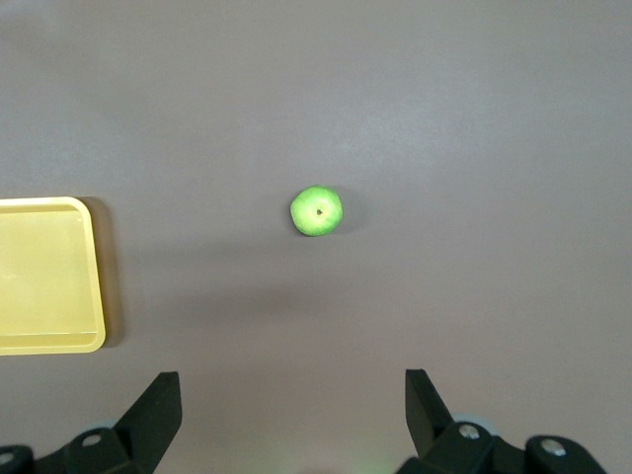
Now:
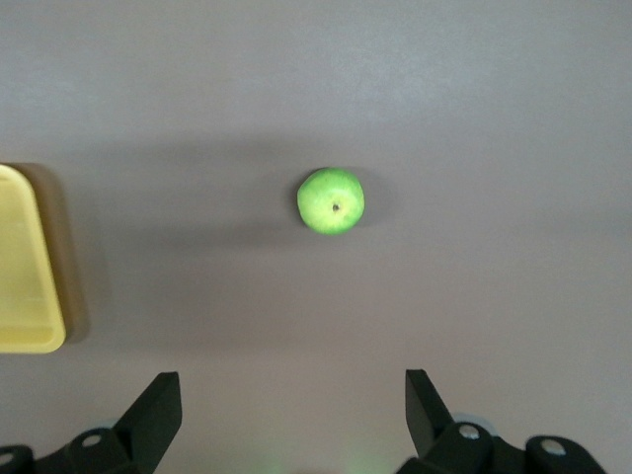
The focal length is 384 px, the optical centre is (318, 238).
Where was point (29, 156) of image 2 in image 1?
[89, 191]
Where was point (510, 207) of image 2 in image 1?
[461, 210]
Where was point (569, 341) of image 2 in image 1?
[532, 325]
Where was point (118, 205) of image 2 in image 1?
[153, 226]
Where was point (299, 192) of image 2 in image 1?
[292, 204]
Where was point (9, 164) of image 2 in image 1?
[75, 197]
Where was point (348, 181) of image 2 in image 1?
[327, 192]
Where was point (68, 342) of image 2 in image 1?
[107, 343]
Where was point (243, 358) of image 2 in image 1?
[252, 355]
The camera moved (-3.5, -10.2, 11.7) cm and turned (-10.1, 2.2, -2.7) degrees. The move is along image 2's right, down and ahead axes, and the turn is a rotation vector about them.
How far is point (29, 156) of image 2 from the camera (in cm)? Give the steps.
Match in image 1: (89, 191)
Lens distortion: small
With the camera's turn undone = (89, 191) rotated by (10.1, -2.2, 2.7) degrees = (63, 106)
Shift in y = 106 - 156 = -50 px
Pixels from centre = 106 - 238 = -132 px
Depth = (focal length × move down - pixels from centre × move ahead) / shift = (384 × (-10.2) - (-132) × 11.7) / (-50) = (-3916.8 - (-1544.4)) / (-50) = -2372.4 / (-50) = 47.4 cm
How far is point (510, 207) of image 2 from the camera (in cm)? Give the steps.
Match in image 1: (461, 210)
Lens distortion: small
With the camera's turn undone = (461, 210) rotated by (10.1, -2.2, 2.7) degrees = (451, 148)
Shift in x = 451 - 510 = -59 px
Pixels from centre = 451 - 318 = 133 px
Depth = (focal length × move right - pixels from centre × move ahead) / shift = (384 × (-3.5) - 133 × 11.7) / (-59) = (-1344 - 1556.1) / (-59) = -2900.1 / (-59) = 49.2 cm
